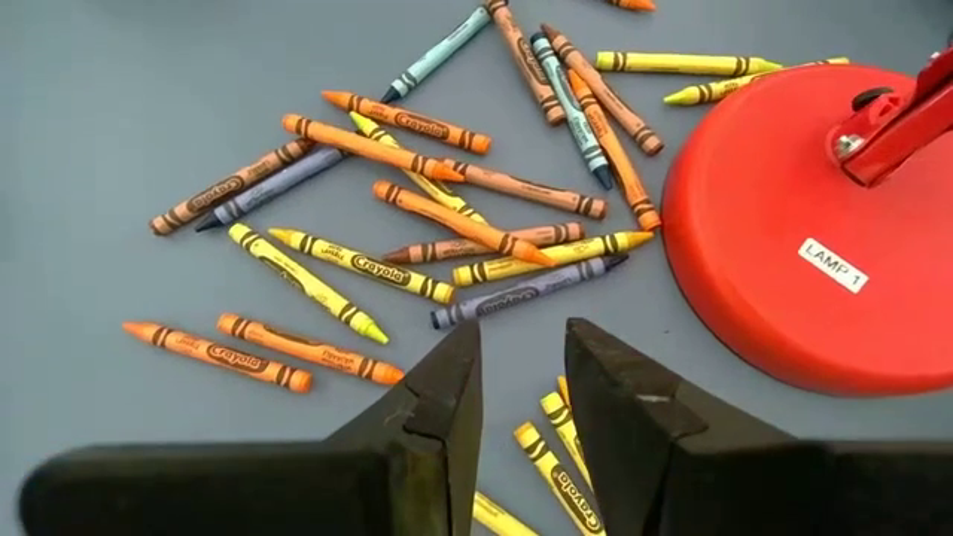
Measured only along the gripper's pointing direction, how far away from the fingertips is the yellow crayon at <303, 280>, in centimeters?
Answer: 10.6 cm
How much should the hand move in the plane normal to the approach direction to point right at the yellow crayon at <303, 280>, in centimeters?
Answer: 9.0 cm left and 2.6 cm down
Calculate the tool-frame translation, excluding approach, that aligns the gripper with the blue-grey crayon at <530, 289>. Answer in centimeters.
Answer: 1.2 cm right and 2.8 cm down
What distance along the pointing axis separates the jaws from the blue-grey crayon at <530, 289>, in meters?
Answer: 0.101 m
